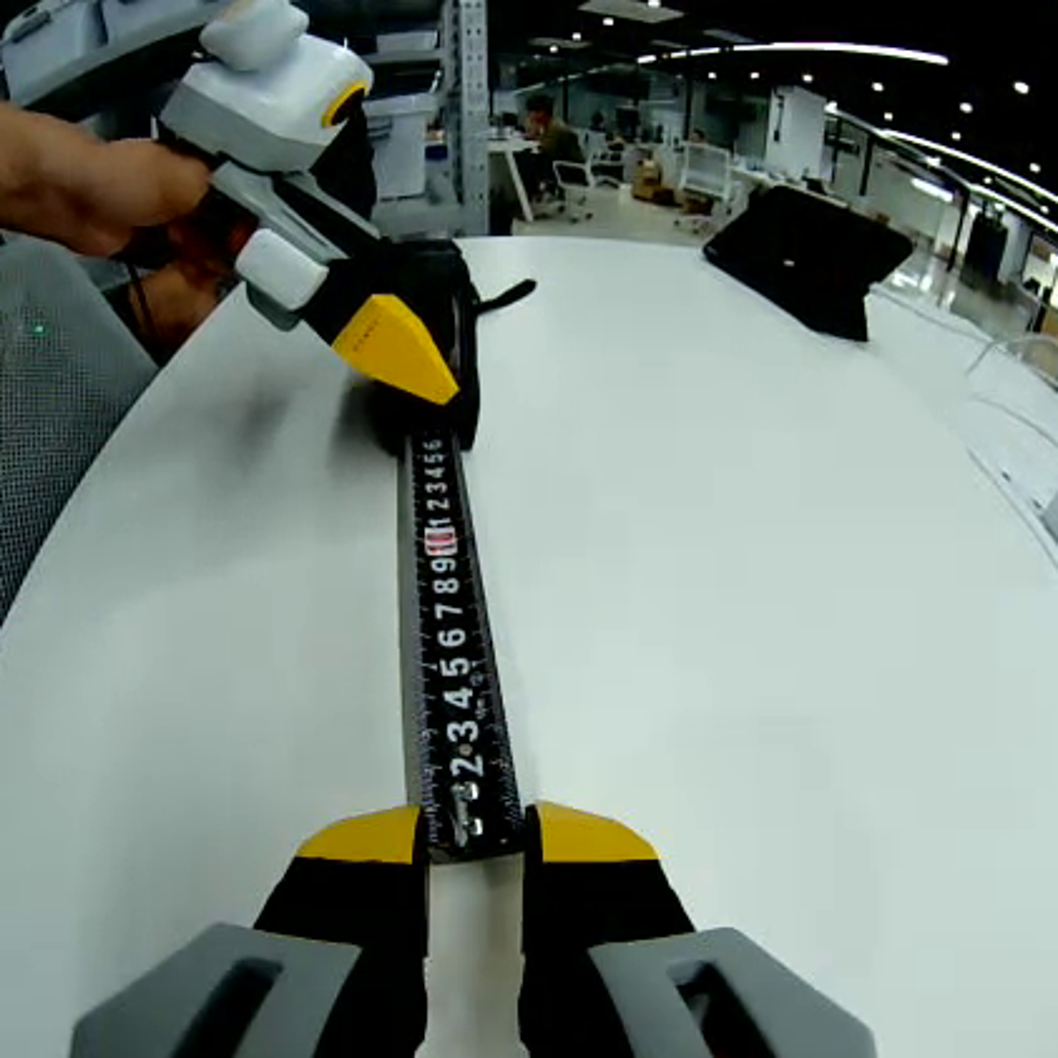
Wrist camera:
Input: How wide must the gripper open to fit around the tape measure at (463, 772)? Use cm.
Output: About 2.3 centimetres across.
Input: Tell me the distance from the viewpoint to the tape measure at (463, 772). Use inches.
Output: The camera is 4.6 inches from the tape measure at (463, 772).
